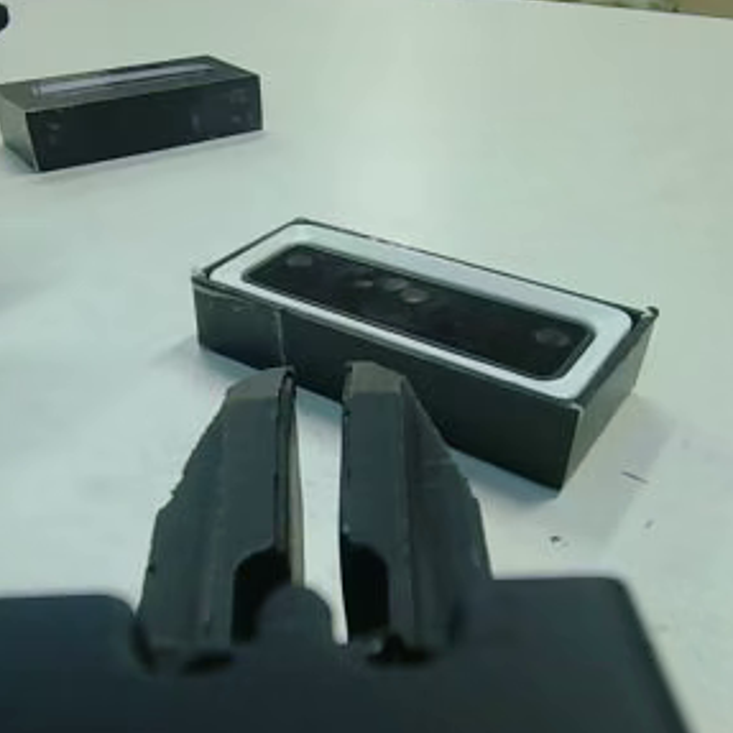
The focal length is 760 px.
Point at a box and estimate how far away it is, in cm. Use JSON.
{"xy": [113, 113], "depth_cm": 32.8}
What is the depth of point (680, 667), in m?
0.127
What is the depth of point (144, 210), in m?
0.290
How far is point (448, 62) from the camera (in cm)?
48.4
